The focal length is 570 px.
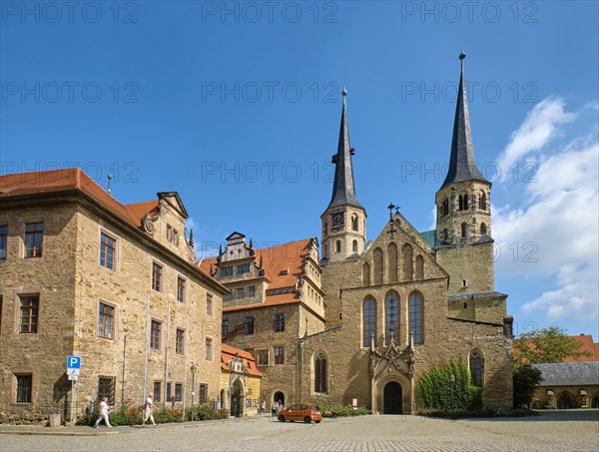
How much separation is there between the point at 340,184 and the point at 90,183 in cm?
3928

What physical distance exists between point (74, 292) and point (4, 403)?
4651 millimetres

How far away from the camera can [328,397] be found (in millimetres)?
42344

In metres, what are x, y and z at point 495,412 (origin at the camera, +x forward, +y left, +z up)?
(35.56, -12.31, -11.72)

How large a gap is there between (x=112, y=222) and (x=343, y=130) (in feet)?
151

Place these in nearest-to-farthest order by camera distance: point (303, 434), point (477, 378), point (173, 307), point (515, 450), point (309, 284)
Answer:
point (515, 450) → point (303, 434) → point (173, 307) → point (477, 378) → point (309, 284)

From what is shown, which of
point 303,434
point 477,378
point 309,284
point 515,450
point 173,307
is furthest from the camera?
point 309,284

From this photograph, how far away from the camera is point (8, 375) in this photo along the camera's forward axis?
20.7 metres

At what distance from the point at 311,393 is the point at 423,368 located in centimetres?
871

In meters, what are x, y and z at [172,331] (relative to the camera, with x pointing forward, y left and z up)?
(28.39, 6.38, -5.30)

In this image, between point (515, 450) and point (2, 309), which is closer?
point (515, 450)

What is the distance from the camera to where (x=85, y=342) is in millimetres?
21141

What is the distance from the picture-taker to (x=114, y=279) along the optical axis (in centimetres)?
2370

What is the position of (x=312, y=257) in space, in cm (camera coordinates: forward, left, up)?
(4975, -118, -281)

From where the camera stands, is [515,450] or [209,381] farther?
[209,381]

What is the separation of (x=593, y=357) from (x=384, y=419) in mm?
47321

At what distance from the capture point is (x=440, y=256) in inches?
2200

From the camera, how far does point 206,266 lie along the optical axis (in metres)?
52.3

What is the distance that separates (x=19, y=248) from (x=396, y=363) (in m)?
27.5

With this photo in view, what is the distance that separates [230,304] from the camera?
46562 millimetres

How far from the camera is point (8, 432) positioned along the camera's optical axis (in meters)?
17.9

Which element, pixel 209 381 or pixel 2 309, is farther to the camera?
pixel 209 381

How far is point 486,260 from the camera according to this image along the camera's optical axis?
174 ft
